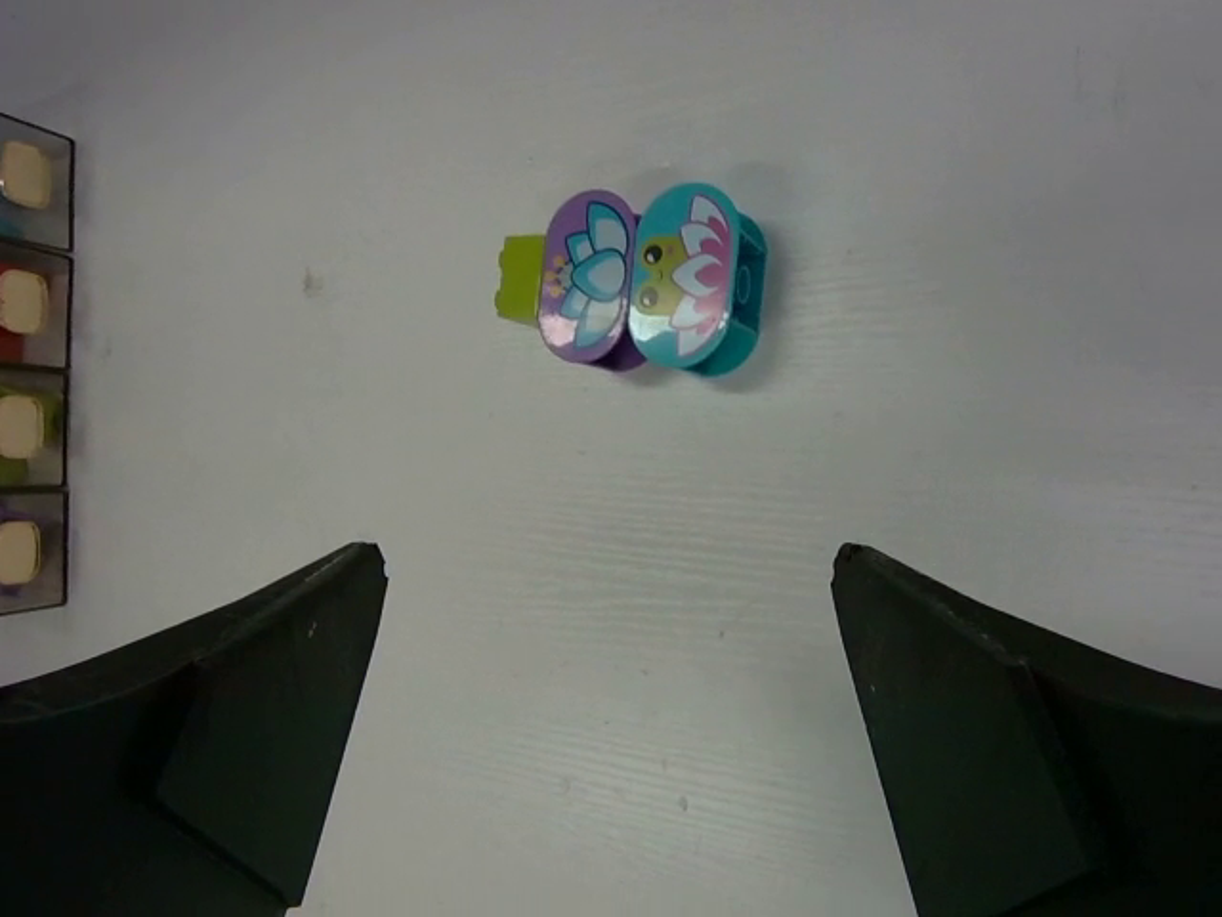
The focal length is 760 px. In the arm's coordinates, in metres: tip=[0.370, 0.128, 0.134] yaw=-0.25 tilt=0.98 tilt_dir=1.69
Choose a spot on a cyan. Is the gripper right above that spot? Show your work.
Cyan: pixel (690, 277)
Going straight down, the gripper lands at: (790, 523)
Offset right in the image ~ -0.024 m
Offset up in the image ~ 0.084 m
Image right, in the arm's axes = (cos(yaw), sin(yaw)) = (cos(-0.25), sin(-0.25)) = (0.969, -0.247)
Image up, in the arm's axes = (-sin(yaw), cos(yaw)) = (0.247, 0.969)
Move = offset right * image right + offset up * image up = -0.024 * (0.969, -0.247) + 0.084 * (0.247, 0.969) = (-0.003, 0.087) m
Goal = tip + move = (0.370, 0.128) + (-0.003, 0.087) = (0.367, 0.215) m
Distance to move = sqrt((-0.003)**2 + 0.087**2) = 0.087 m
Lined up (within 0.02 m)? 0.087 >= 0.02, so no
